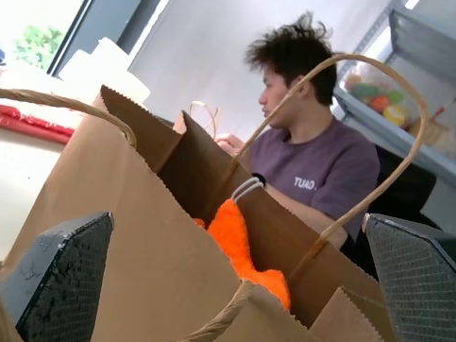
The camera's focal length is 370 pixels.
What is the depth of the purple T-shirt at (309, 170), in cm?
96.0
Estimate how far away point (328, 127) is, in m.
0.946
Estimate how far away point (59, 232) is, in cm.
7.5
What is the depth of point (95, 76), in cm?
64.8
